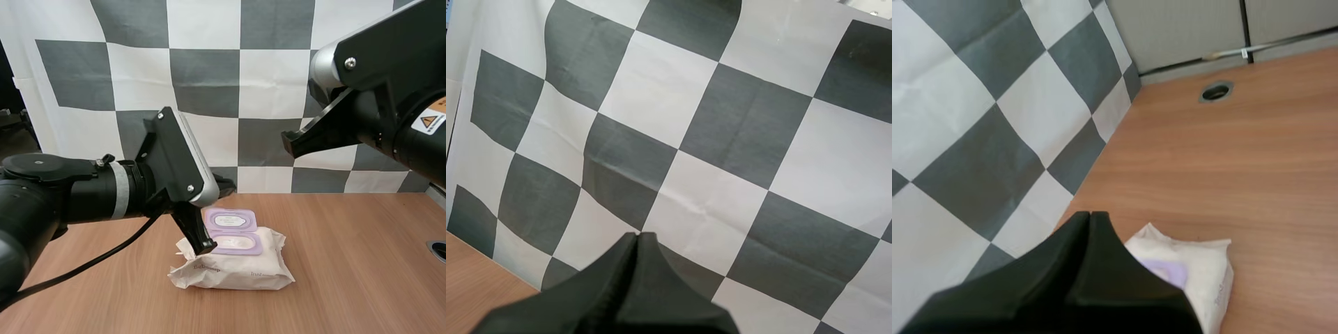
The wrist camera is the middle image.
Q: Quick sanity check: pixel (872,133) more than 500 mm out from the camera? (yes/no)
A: no
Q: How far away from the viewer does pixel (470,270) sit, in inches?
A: 20.6 in
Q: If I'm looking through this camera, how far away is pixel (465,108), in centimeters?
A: 55.5 cm
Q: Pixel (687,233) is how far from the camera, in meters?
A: 0.436 m
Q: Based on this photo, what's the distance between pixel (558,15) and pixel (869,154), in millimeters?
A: 538 mm
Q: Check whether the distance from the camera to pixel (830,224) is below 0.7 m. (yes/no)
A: yes
